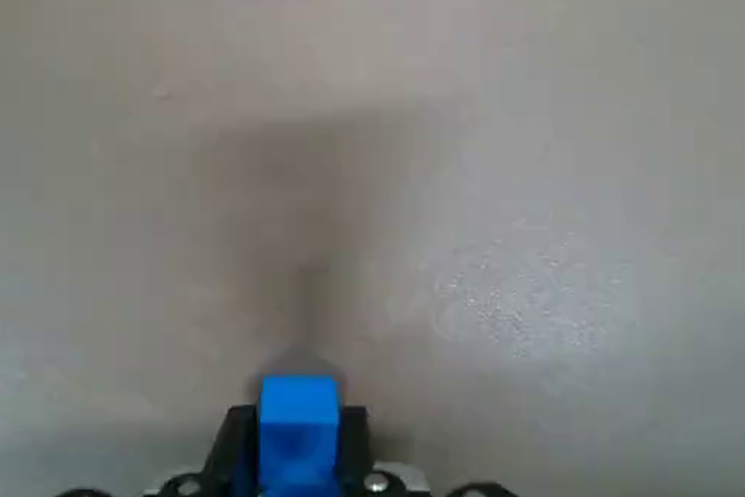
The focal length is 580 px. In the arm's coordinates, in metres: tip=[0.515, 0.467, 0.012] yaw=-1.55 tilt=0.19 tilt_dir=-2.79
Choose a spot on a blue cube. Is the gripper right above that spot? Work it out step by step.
Blue cube: pixel (298, 448)
Where the gripper would land: (302, 431)
Error right in the picture ≈ -0.001 m
Error up in the picture ≈ 0.011 m (measured parallel to the ground, though from here the point appears below the landing spot)
Picture right, in the arm's axes = (cos(yaw), sin(yaw)) = (cos(-1.55), sin(-1.55)) = (0.021, -1.000)
Picture up, in the arm's axes = (-sin(yaw), cos(yaw)) = (1.000, 0.021)
Move = error right * picture right + error up * picture up = -0.001 * (0.021, -1.000) + 0.011 * (1.000, 0.021) = (0.011, 0.001) m
Goal = tip + move = (0.515, 0.467) + (0.011, 0.001) = (0.526, 0.468) m
Length of the move = sqrt(0.011^2 + 0.001^2) = 0.011 m
Lined up (within 0.02 m)? 0.011 < 0.02, so yes
